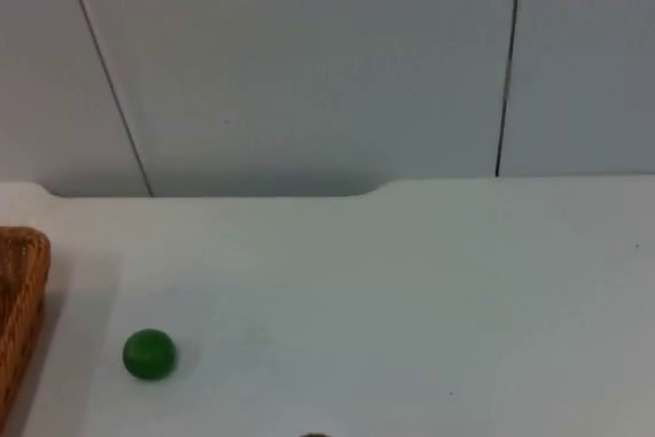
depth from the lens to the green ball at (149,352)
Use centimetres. approx. 59.2 centimetres
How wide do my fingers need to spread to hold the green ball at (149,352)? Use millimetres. approx. 42 millimetres
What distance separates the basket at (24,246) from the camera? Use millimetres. approx. 649 millimetres
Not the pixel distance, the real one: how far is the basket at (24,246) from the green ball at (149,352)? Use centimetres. approx. 17.1 centimetres
